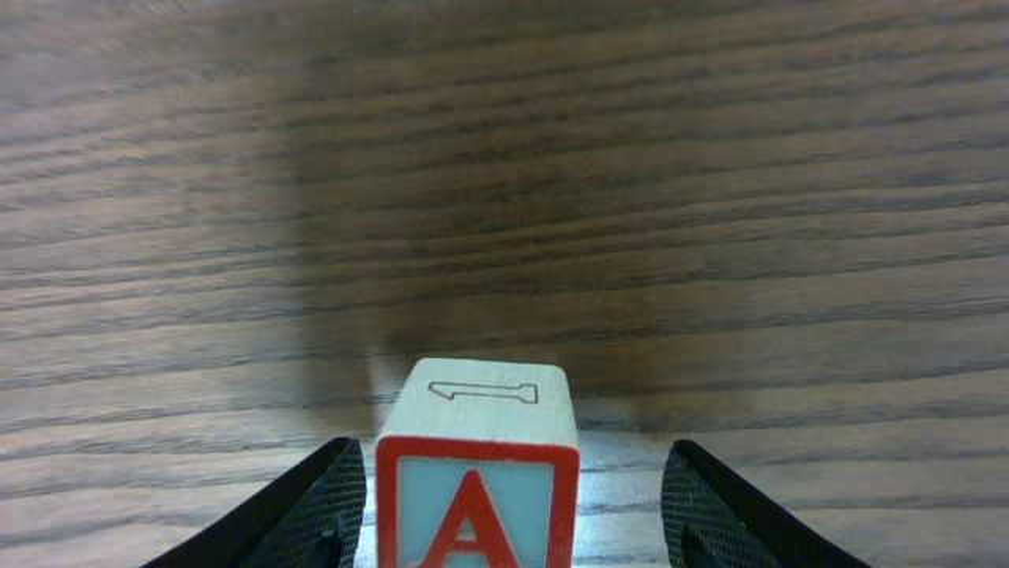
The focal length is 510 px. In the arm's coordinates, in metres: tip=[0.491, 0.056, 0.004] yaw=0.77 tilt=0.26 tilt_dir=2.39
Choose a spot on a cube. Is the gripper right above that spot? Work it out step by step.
Cube: pixel (478, 439)
Spot straight below the gripper: (503, 465)
Gap right in the image ≈ -0.003 m
Gap up in the image ≈ 0.016 m
Image right, in the arm's axes = (cos(yaw), sin(yaw)) = (cos(0.77), sin(0.77)) = (0.718, 0.696)
Image up, in the arm's axes = (-sin(yaw), cos(yaw)) = (-0.696, 0.718)
Move = gap right * image right + gap up * image up = -0.003 * (0.718, 0.696) + 0.016 * (-0.696, 0.718) = (-0.013, 0.009) m
New position = tip + move = (0.491, 0.056) + (-0.013, 0.009) = (0.478, 0.065) m
Length of the move = sqrt((-0.013)^2 + 0.009^2) = 0.016 m
Lined up (within 0.02 m)? 0.016 < 0.02, so yes
